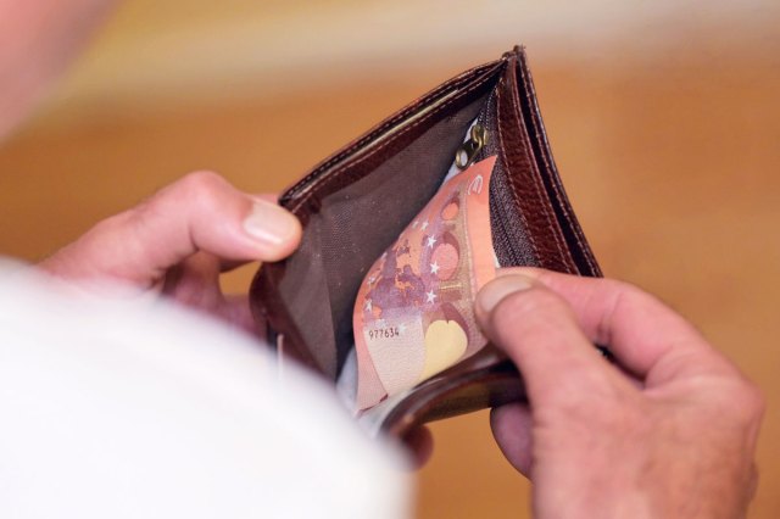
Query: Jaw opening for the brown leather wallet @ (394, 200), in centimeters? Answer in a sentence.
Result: It measures about 10.6 cm.
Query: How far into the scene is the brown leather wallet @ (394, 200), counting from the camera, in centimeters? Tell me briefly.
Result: Roughly 40.1 cm.
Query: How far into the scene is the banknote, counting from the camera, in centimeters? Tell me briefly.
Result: 39.1 cm.
